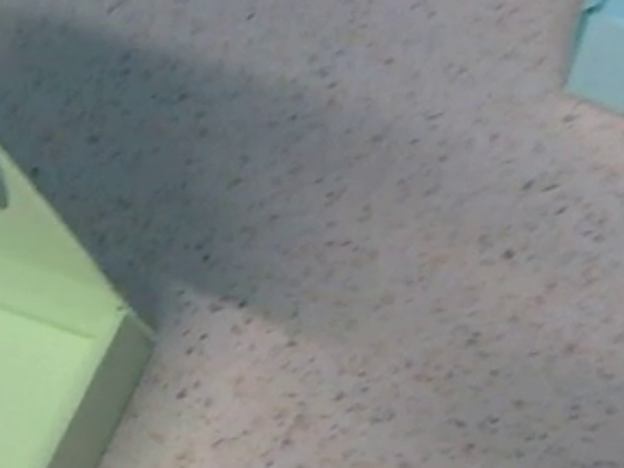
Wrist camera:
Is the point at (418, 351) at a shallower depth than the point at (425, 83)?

yes

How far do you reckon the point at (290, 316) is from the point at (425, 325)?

4.9 cm

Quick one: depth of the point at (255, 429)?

29.0 cm

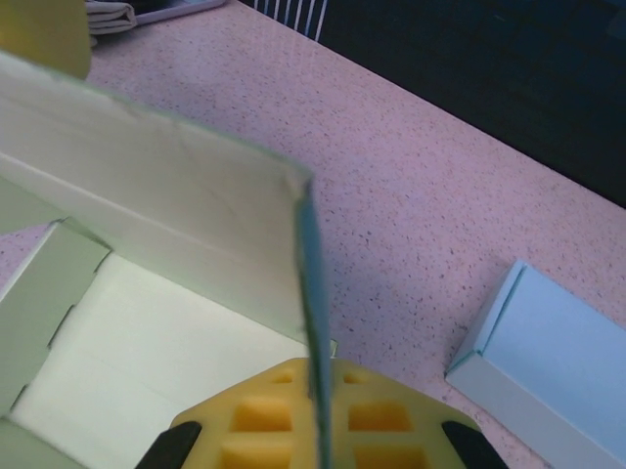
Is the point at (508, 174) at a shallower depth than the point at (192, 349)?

no

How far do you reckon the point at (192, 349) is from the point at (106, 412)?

5.1 cm

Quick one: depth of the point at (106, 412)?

18.9 cm

